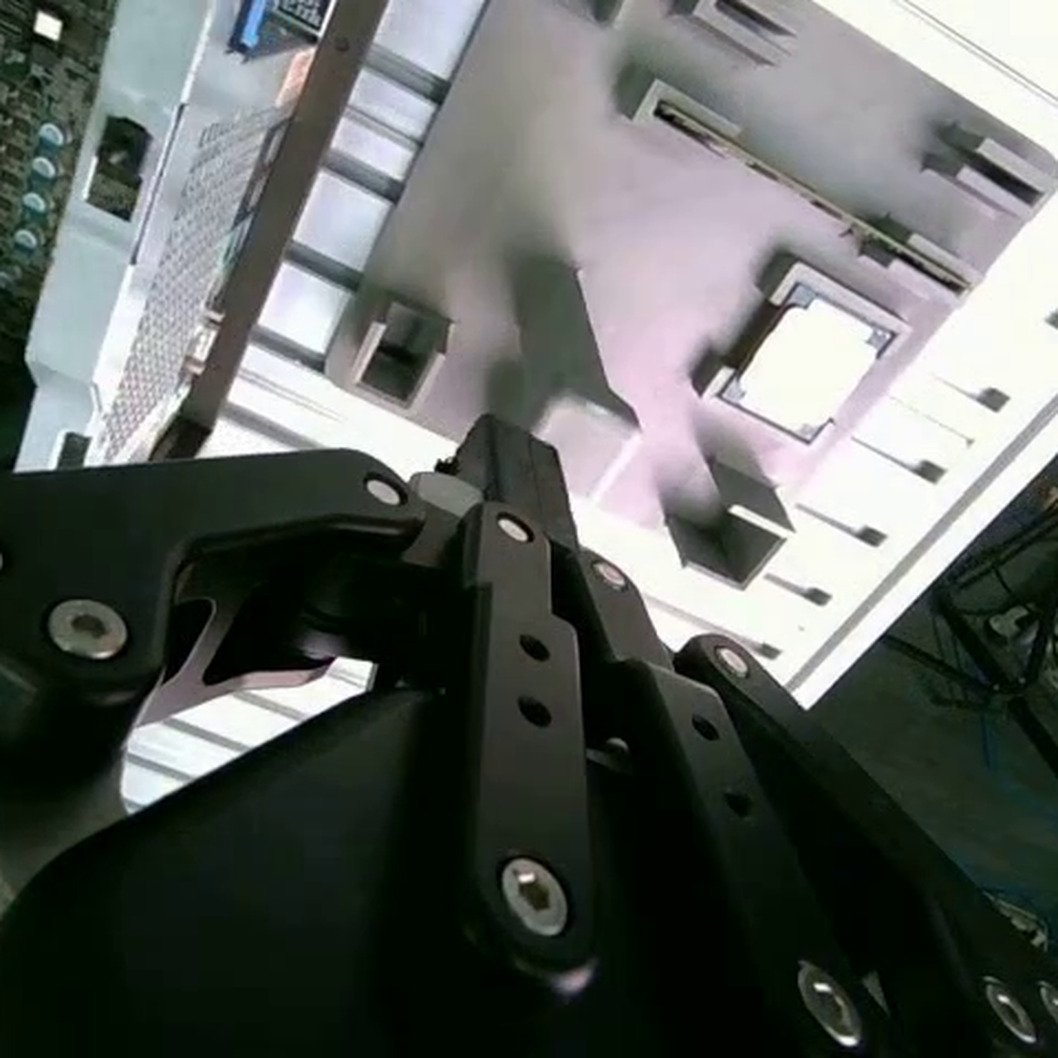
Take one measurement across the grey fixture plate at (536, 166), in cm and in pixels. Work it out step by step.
Actual span ≈ 21.6 cm
Edges: (433, 128), (914, 354)
Span in the image = √((914 − 433)² + (354 − 128)²) = 531 px
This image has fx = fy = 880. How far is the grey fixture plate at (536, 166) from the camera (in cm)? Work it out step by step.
Depth = focal length × actual span / span in the image = 880 × 21.6 / 531 = 35.8 cm
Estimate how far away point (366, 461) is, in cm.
12.2
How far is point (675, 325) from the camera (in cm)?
35.7
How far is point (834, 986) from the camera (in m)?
0.068
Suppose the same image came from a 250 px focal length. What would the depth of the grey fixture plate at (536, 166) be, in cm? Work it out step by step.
Depth = focal length × actual span / span in the image = 250 × 21.6 / 531 = 10.2 cm
